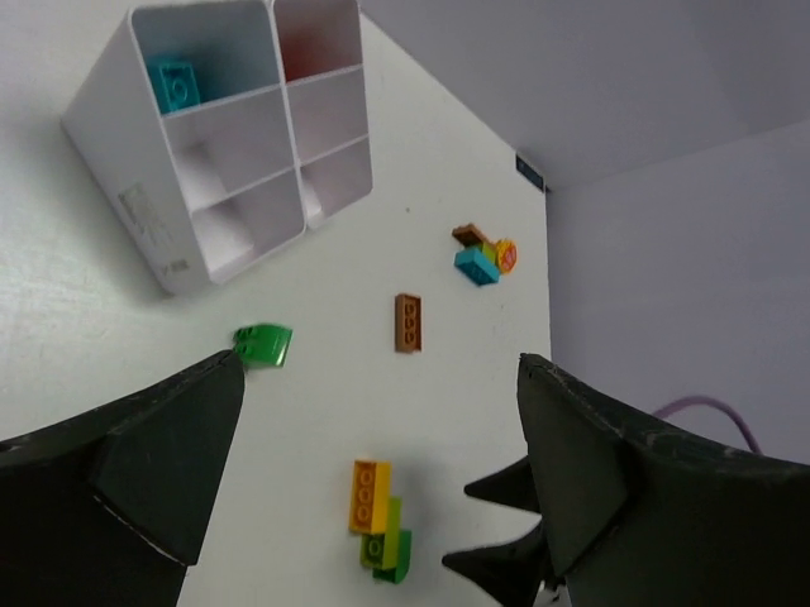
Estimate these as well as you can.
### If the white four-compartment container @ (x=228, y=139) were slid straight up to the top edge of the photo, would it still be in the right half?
no

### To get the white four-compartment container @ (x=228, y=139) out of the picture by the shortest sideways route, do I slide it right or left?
left

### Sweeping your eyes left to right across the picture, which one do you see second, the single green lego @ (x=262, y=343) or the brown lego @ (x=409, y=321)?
the brown lego

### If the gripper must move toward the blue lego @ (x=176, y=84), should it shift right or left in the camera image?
left

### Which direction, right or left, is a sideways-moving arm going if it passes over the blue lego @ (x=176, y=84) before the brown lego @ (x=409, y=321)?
right

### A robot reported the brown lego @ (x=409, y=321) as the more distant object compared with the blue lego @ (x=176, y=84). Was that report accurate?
yes

